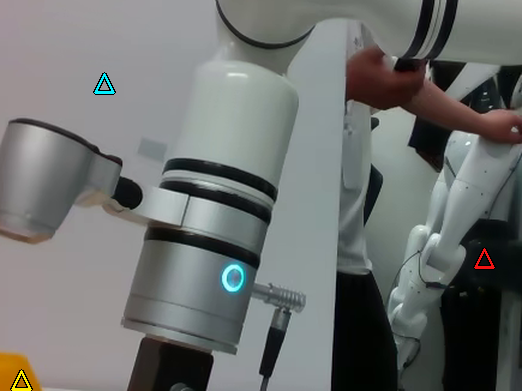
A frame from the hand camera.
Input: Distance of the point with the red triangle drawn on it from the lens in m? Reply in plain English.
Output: About 1.892 meters.
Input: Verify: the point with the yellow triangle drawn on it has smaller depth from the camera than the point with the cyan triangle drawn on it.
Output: yes
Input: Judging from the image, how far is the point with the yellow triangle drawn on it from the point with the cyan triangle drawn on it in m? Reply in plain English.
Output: Around 0.423 meters.
